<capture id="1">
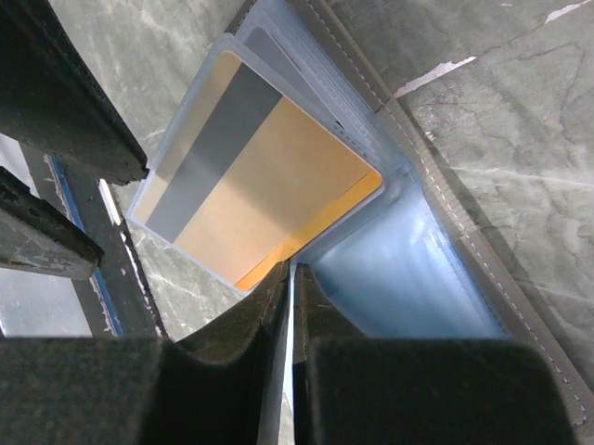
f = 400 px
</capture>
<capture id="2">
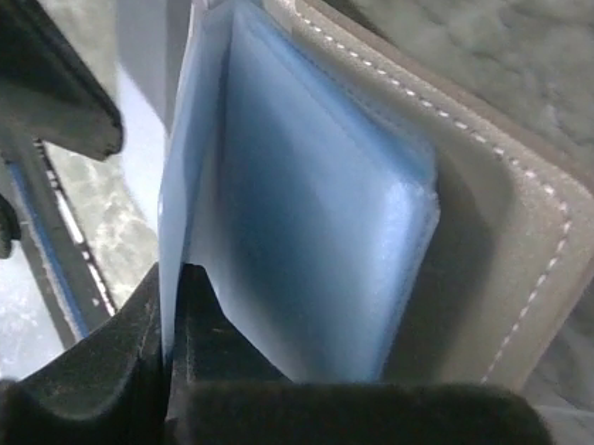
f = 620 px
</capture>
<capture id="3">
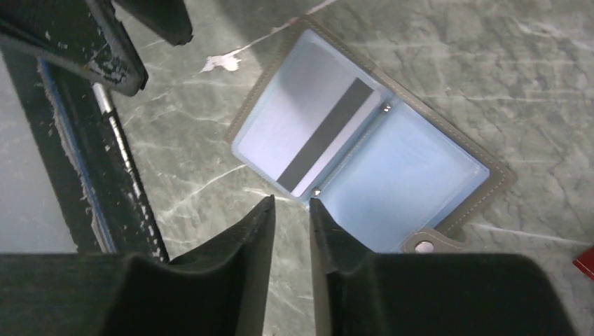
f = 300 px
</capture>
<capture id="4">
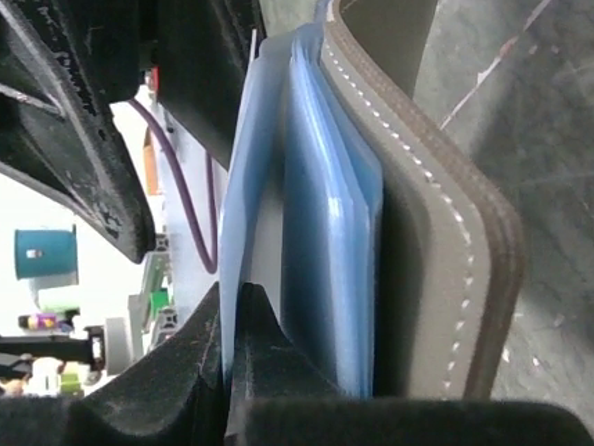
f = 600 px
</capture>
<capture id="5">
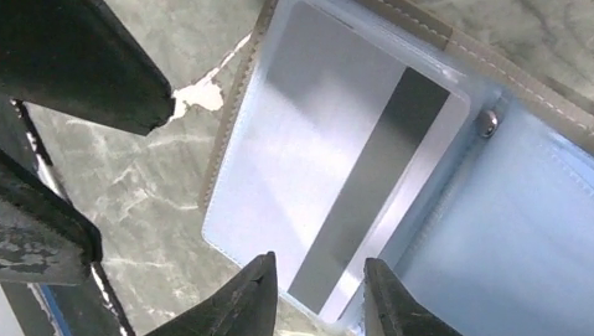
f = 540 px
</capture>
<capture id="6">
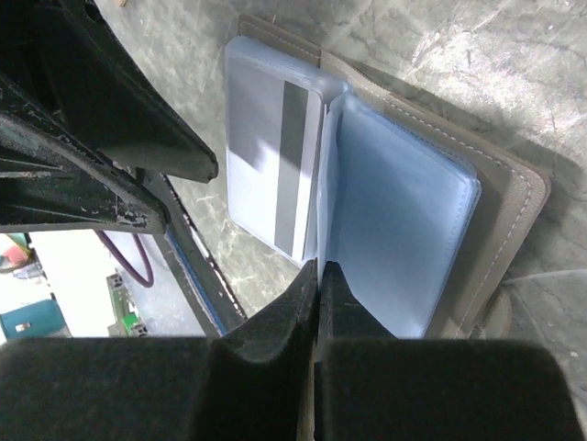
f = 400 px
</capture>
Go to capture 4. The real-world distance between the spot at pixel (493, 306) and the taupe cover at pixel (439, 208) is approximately 1.5 centimetres.
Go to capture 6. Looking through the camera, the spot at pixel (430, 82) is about 12.2 centimetres away.
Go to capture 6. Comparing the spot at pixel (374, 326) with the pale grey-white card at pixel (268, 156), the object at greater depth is the pale grey-white card at pixel (268, 156).
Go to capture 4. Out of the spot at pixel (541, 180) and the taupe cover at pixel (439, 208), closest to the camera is the taupe cover at pixel (439, 208).
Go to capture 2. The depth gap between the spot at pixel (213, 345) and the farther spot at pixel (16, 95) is 5.6 centimetres.
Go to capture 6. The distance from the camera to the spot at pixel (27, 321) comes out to 250.1 centimetres.
